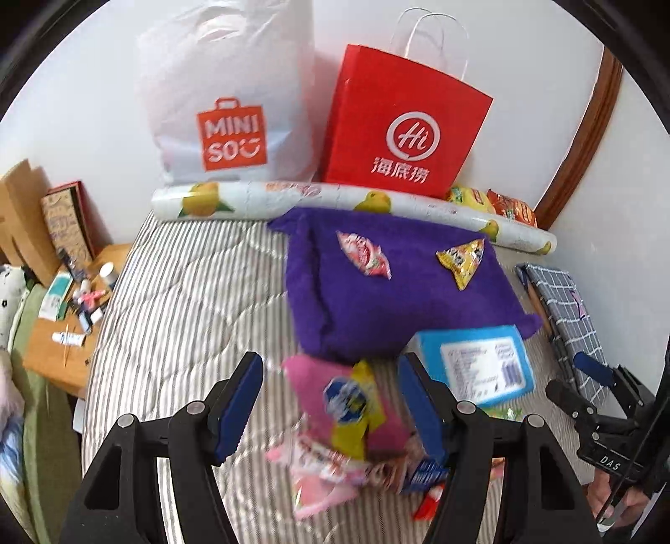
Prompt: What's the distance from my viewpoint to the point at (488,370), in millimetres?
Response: 215 millimetres, roughly.

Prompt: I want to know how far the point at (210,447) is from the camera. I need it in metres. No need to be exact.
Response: 0.06 metres.

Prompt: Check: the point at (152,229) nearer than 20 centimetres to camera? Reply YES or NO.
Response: NO

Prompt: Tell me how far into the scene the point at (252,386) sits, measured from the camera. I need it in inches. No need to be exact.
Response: 4 inches or so.

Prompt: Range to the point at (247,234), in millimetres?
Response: Depth: 349 millimetres.

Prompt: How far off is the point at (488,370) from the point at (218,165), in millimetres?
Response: About 406 millimetres.

